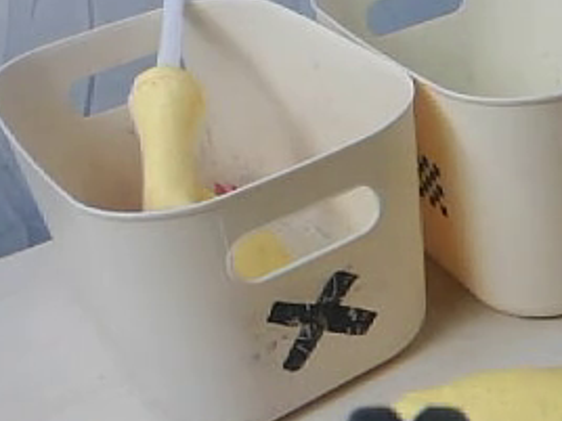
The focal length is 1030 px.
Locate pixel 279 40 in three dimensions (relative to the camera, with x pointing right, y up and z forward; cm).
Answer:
(0.0, 10.6, 64.8)

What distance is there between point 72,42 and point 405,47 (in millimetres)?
222

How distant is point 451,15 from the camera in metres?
0.71

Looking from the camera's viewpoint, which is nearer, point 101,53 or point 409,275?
point 409,275

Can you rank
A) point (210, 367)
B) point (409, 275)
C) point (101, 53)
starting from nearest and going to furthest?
point (210, 367) → point (409, 275) → point (101, 53)

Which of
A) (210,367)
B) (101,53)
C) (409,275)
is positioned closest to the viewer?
(210,367)

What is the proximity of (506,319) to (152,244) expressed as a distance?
0.22 m

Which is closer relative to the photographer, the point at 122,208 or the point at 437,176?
the point at 437,176

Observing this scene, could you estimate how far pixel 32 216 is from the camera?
2.931 ft

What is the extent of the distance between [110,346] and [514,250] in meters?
0.24

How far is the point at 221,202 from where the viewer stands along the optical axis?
44.8cm

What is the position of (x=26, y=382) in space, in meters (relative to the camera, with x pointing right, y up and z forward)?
(-0.142, -0.097, 0.606)

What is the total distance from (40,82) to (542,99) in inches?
12.37

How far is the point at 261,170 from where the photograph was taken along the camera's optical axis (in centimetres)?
71.0

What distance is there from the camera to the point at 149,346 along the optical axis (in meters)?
0.51

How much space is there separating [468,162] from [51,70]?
27.3 cm

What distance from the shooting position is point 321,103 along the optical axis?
2.047ft

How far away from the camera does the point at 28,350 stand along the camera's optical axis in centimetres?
63.1

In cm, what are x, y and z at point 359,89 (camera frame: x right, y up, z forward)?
(4.4, 6.8, 57.4)

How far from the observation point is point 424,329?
0.58m

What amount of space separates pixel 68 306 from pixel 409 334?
0.742 feet

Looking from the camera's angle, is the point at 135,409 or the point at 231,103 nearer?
the point at 135,409

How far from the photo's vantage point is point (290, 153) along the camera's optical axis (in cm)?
68.7
